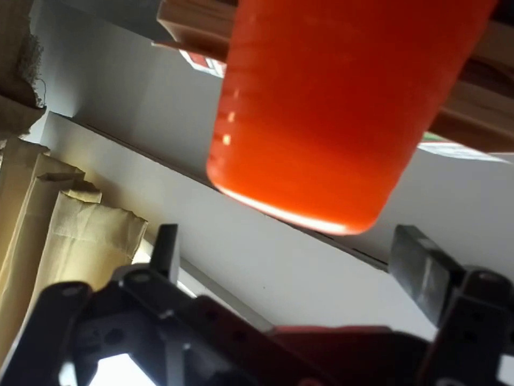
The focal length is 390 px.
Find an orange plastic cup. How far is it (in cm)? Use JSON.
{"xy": [346, 66], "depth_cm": 11.1}
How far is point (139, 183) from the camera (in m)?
0.848
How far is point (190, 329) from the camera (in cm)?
8.6
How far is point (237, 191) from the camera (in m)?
0.133
